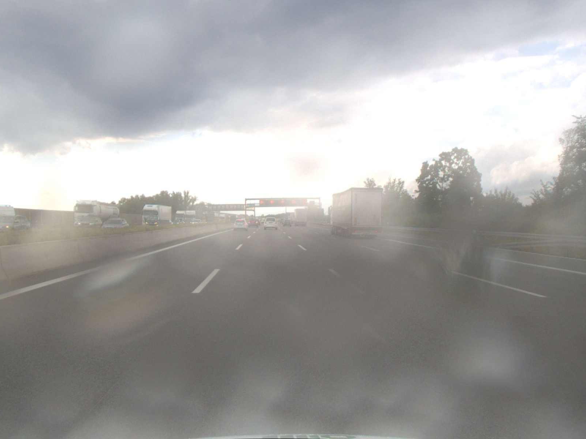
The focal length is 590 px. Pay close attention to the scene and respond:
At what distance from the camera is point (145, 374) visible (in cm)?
577

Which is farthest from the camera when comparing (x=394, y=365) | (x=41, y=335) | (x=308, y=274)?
(x=308, y=274)

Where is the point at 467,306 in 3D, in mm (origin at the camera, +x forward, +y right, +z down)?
(10723, 3135, 1491)

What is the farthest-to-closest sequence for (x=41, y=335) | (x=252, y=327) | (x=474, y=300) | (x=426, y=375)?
(x=474, y=300) → (x=252, y=327) → (x=41, y=335) → (x=426, y=375)

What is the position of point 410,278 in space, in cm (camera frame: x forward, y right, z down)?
(1541, 305, 147)

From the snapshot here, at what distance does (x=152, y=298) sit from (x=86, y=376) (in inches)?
218

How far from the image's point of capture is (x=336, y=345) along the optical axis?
23.4 ft

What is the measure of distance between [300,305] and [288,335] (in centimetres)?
284

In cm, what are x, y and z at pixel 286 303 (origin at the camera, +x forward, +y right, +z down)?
(1063, -12, 143)

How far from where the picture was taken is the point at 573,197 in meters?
46.0

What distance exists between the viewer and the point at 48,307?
10.2 metres

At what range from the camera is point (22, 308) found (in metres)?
10.0

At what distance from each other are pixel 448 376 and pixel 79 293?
8385mm

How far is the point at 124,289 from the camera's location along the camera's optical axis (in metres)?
12.7

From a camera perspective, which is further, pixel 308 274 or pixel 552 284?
pixel 308 274

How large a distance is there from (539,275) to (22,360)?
47.5 ft

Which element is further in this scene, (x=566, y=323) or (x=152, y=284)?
(x=152, y=284)

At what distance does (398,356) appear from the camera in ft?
21.8

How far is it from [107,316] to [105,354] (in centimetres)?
281

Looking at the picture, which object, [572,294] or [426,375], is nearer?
[426,375]

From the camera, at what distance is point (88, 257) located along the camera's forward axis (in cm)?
2066

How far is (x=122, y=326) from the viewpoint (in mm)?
8309

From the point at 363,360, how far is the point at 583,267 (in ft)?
52.0
